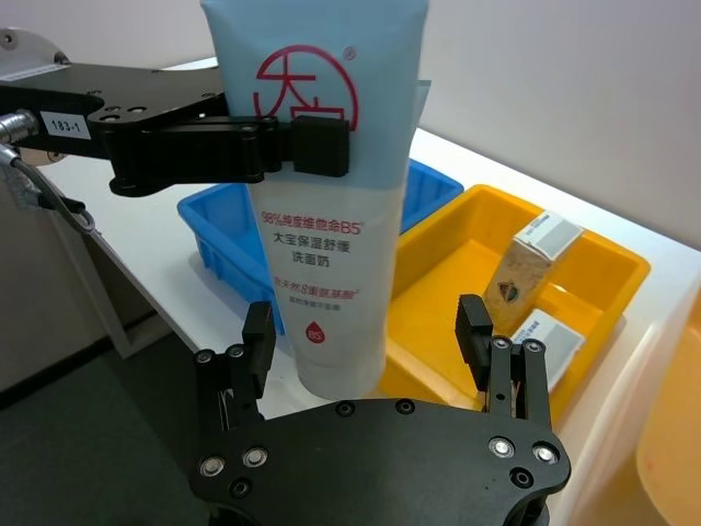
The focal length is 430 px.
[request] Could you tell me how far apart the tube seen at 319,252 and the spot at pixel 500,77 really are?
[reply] 19.7 inches
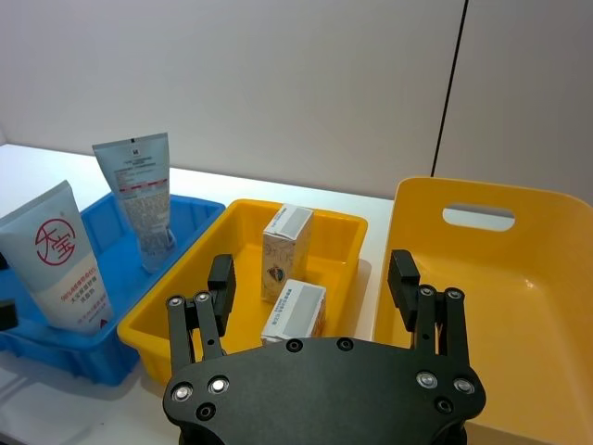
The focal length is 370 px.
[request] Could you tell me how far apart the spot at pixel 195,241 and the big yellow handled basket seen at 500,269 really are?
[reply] 13.9 inches
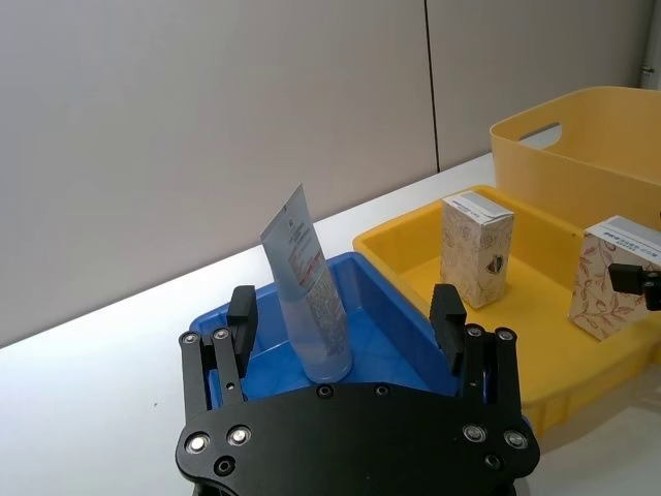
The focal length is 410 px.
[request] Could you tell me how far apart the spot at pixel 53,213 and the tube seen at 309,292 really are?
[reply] 13.2 inches
